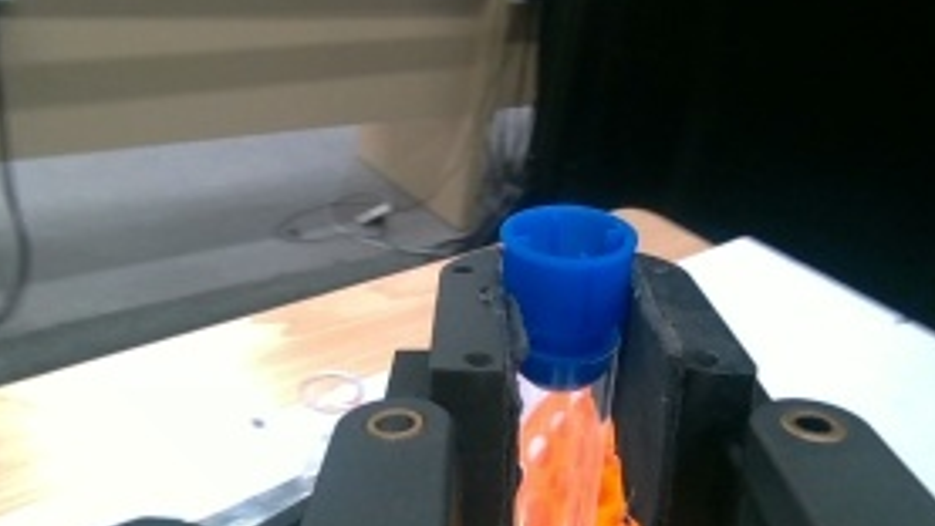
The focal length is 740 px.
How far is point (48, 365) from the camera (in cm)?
135.6
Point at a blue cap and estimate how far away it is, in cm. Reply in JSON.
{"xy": [589, 237], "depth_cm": 11.4}
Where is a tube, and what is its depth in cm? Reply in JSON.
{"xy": [575, 342], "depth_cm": 10.0}
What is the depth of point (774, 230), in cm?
120.7
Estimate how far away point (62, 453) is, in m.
0.318
